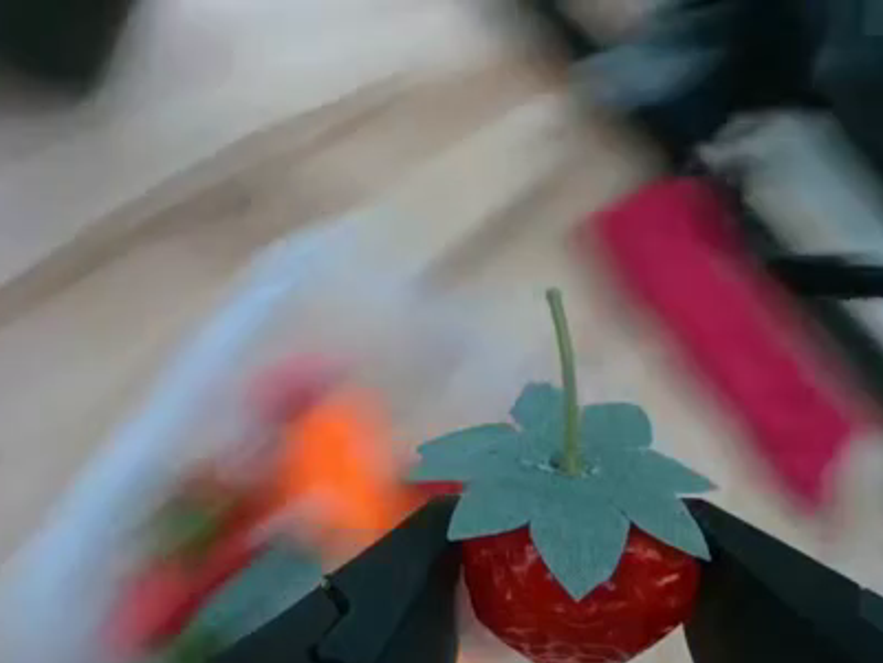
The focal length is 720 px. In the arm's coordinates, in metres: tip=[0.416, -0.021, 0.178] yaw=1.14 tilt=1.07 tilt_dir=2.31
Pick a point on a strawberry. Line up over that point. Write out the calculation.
Strawberry: at (578, 580)
Where the gripper would land: (569, 528)
Offset right in the picture ≈ -0.014 m
Offset up in the picture ≈ -0.016 m
Picture right, in the arm's axes = (cos(yaw), sin(yaw)) = (cos(1.14), sin(1.14)) = (0.418, 0.909)
Picture up, in the arm's axes = (-sin(yaw), cos(yaw)) = (-0.909, 0.418)
Move = offset right × picture right + offset up × picture up = -0.014 × (0.418, 0.909) + (-0.016) × (-0.909, 0.418) = (0.009, -0.019) m
New position = tip + move = (0.416, -0.021) + (0.009, -0.019) = (0.425, -0.040) m
Distance to move = √(0.009² + (-0.019)²) = 0.021 m
Lined up already (within 0.02 m)? 0.021 ≥ 0.02, so no
